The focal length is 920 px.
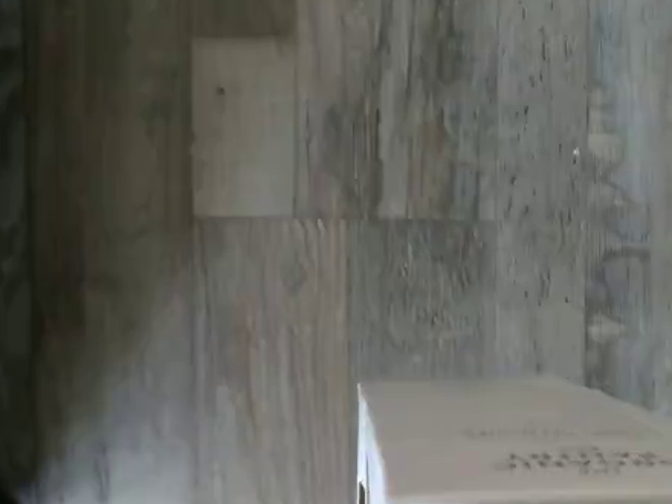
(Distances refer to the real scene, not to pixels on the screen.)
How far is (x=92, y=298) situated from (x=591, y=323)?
1.000 feet

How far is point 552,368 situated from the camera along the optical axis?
552 mm

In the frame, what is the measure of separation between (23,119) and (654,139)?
1.246 feet

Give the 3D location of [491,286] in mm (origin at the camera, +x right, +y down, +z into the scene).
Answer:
(94, 21, 552)

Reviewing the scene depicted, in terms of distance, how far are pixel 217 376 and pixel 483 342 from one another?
0.539 ft

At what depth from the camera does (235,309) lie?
0.56m

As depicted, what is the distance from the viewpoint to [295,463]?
1.855 ft

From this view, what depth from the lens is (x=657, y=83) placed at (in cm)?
54.1

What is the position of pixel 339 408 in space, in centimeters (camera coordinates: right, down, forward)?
(0.2, 9.6, 56.3)

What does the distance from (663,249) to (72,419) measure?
14.74 inches

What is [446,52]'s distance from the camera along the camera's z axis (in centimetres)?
55.1

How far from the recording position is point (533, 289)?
55.1 cm

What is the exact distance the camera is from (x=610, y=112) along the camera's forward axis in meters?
0.54

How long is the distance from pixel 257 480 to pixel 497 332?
6.83 inches

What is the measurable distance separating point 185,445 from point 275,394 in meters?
0.06

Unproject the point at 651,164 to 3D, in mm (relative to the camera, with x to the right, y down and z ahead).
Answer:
(187, -52, 543)

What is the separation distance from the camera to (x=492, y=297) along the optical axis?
0.55 metres

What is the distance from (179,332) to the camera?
22.39 inches
